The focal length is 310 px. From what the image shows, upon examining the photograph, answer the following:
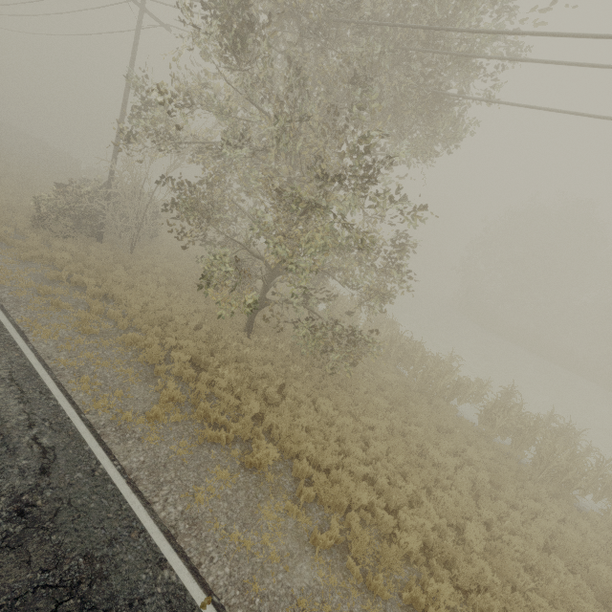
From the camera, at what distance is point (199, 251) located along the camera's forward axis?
22.4 m

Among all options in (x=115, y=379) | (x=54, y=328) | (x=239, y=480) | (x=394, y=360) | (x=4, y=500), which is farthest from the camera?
(x=394, y=360)

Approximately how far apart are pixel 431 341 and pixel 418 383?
10.9 m

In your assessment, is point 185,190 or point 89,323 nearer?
point 185,190

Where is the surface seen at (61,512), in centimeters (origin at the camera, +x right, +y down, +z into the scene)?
(-432, 365, 541)

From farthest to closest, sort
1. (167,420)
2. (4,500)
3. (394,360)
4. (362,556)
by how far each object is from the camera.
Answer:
(394,360)
(167,420)
(362,556)
(4,500)

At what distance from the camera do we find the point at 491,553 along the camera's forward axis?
314 inches

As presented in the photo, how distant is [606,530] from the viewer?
10.0 metres

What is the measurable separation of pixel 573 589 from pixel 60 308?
57.2ft

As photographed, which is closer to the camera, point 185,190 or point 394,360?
point 185,190

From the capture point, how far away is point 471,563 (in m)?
7.44

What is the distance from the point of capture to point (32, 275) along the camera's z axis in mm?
12461

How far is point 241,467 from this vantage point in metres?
7.72

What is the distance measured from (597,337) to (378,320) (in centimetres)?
3045

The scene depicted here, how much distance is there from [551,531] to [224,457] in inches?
396

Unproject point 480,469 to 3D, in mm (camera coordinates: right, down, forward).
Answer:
(6158, 5753, 10797)

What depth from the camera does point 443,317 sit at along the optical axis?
1300 inches

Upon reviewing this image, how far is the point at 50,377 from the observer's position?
805 centimetres

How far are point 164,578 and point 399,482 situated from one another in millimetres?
6216

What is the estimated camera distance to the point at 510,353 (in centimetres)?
2903

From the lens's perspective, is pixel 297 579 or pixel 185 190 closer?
pixel 297 579

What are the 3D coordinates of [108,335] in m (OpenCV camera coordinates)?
(-6.89, 1.02, 10.68)

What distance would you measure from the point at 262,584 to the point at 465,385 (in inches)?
470
